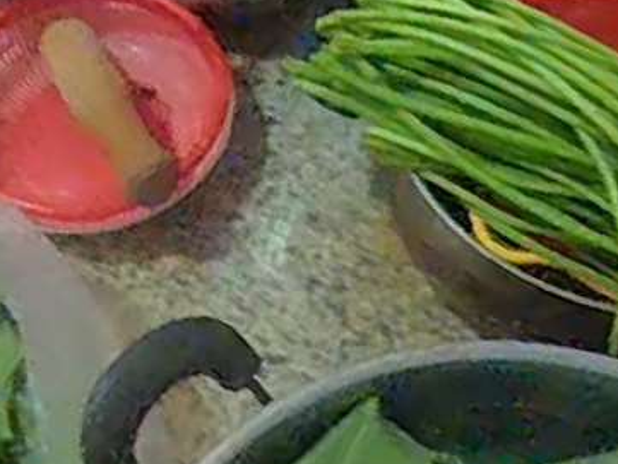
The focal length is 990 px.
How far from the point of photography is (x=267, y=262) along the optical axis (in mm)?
602

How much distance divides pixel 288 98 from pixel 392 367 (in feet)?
0.836

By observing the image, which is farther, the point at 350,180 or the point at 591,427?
the point at 350,180

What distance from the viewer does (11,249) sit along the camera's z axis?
0.561 m

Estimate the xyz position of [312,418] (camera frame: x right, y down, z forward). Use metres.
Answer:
(0.001, 0.083, 0.447)

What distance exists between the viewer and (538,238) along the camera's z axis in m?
0.486

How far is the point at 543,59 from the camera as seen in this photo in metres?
0.459

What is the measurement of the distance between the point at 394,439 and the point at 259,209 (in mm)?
206

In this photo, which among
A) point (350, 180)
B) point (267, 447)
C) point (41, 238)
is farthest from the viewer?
point (350, 180)

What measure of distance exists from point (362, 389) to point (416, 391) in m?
0.026

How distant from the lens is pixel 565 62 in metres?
0.456

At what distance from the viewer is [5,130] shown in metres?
0.642

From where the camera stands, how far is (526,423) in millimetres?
465

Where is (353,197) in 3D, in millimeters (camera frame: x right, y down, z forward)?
(28, -22, 632)

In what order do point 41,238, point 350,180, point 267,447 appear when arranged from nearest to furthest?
point 267,447 < point 41,238 < point 350,180

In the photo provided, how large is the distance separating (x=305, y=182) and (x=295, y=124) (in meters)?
0.044

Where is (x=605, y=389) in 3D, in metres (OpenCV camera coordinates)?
(0.132, 0.070, 0.463)

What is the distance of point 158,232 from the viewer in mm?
602

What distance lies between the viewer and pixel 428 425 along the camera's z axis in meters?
0.462

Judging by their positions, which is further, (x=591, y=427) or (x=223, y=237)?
(x=223, y=237)

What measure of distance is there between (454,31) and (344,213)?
0.184 m

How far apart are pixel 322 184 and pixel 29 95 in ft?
0.666

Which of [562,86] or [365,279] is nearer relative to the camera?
[562,86]
